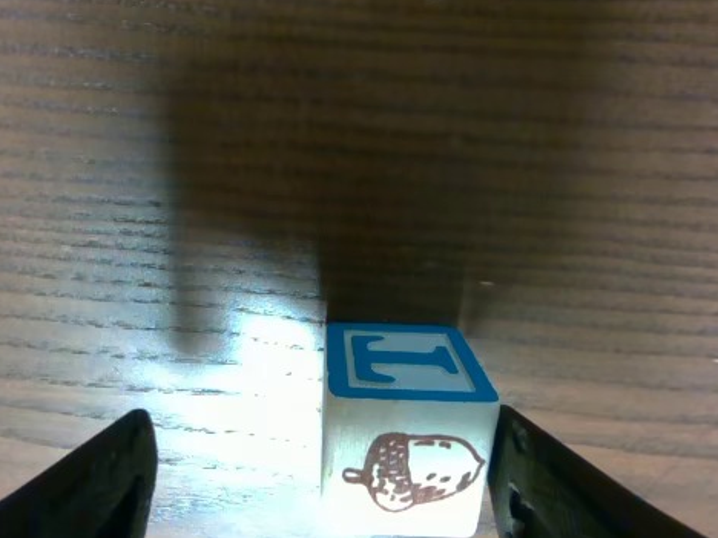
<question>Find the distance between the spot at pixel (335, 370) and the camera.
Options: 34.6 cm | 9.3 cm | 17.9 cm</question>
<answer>9.3 cm</answer>
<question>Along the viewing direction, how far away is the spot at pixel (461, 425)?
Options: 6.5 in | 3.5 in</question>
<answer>3.5 in</answer>
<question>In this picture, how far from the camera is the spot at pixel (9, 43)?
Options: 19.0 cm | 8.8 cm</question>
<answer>8.8 cm</answer>
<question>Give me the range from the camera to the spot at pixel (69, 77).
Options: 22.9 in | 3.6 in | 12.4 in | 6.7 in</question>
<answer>3.6 in</answer>
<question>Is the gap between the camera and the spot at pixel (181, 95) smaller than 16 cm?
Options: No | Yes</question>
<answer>Yes</answer>
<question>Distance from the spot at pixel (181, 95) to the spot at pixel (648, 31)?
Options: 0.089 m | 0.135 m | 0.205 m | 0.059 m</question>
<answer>0.089 m</answer>
